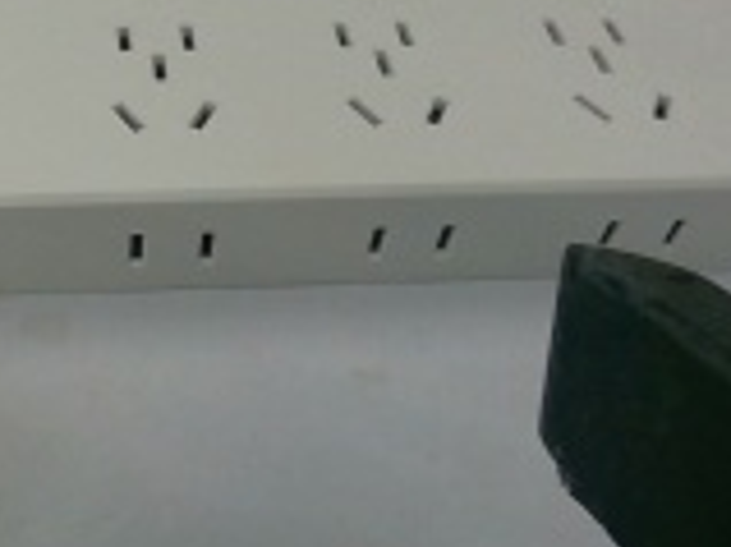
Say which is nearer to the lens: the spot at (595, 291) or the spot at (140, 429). Measured from the camera, the closer of the spot at (595, 291) and the spot at (140, 429) is the spot at (595, 291).
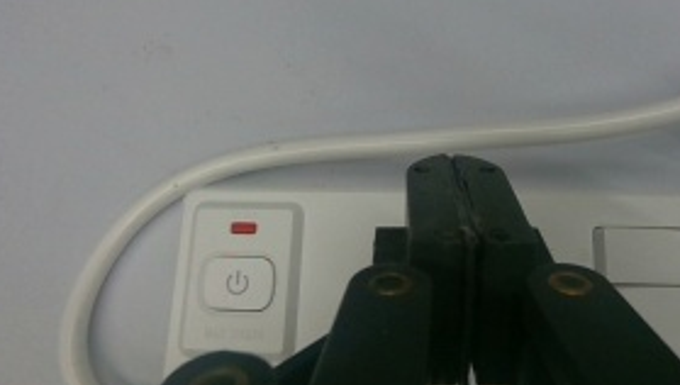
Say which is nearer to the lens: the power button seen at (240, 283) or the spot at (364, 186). Measured from the camera, the closer of the power button seen at (240, 283) and the spot at (364, 186) is the power button seen at (240, 283).
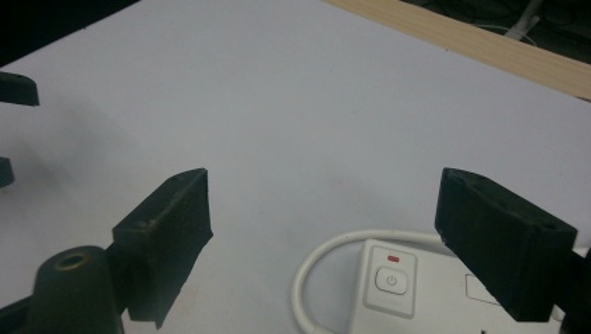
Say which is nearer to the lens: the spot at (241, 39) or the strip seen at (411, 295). Measured from the camera, the closer of the spot at (241, 39) and the strip seen at (411, 295) is the strip seen at (411, 295).
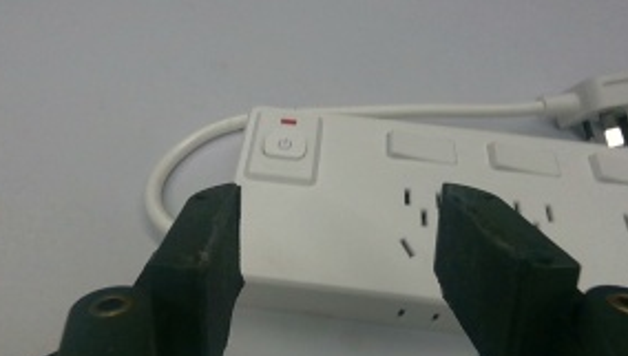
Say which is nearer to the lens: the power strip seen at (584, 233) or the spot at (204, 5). Measured from the camera, the closer of the power strip seen at (584, 233) and the spot at (204, 5) is the power strip seen at (584, 233).
